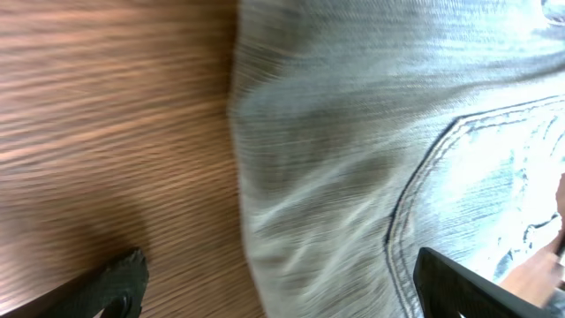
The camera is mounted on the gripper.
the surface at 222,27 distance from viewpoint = 0.09 m
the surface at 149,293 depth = 0.11 m
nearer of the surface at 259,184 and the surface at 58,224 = the surface at 58,224
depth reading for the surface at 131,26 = 0.08 m
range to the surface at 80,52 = 0.08 m
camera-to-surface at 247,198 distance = 0.12 m
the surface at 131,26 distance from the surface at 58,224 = 0.06 m
